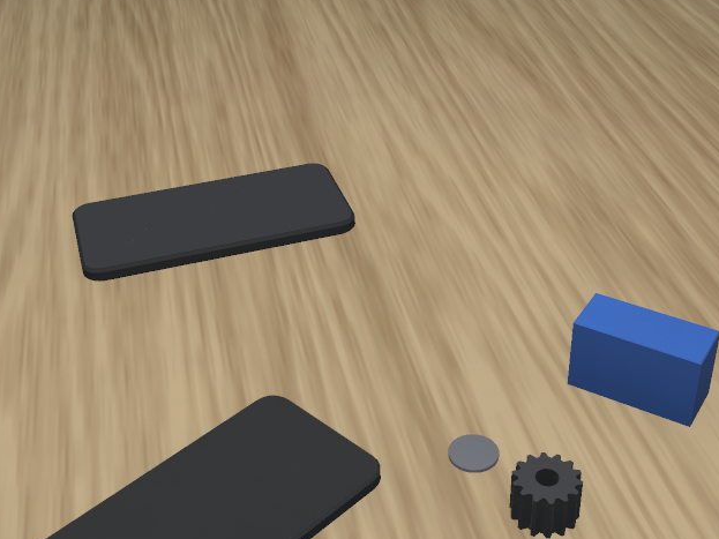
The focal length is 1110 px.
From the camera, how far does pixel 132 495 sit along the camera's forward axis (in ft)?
1.52

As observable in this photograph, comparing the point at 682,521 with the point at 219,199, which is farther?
the point at 219,199

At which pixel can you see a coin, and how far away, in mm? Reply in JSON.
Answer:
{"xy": [473, 453], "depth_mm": 485}

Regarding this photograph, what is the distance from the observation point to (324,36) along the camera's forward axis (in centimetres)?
86.9

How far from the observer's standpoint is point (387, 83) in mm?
796

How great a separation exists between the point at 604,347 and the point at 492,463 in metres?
0.07

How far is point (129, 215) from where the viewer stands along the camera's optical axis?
64.5 centimetres

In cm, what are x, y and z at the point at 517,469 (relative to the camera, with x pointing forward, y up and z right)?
(45.5, -8.2, 6.5)

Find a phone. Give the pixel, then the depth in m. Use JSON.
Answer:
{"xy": [209, 221], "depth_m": 0.637}

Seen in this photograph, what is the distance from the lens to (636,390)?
0.50 metres

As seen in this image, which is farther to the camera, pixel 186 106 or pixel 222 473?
pixel 186 106

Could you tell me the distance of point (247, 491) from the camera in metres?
0.46

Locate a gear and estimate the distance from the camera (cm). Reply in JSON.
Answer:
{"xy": [546, 495], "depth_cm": 43.9}

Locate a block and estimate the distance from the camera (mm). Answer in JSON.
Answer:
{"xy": [643, 358], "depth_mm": 490}

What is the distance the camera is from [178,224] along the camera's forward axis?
635mm

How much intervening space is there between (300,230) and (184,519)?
0.714 ft

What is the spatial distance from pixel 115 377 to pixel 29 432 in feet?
0.16

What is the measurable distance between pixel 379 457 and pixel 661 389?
5.12 inches

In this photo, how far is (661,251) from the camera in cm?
61.1

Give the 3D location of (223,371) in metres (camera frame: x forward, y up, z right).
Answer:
(0.540, -0.049, -0.066)

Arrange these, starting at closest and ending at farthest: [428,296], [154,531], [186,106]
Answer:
1. [154,531]
2. [428,296]
3. [186,106]
